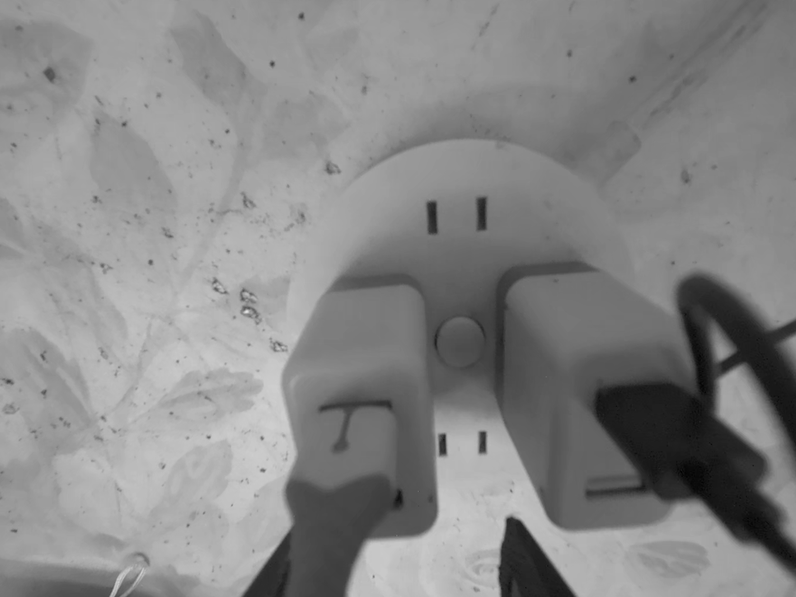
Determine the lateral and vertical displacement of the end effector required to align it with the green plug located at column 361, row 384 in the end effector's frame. left by 1 cm / up by 5 cm
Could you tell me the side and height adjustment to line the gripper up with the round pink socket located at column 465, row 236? right by 2 cm / up by 6 cm
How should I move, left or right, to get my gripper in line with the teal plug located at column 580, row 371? right
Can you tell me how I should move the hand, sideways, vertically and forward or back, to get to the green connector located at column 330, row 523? left by 1 cm / up by 5 cm / back by 3 cm
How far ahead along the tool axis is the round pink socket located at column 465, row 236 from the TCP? 4 cm
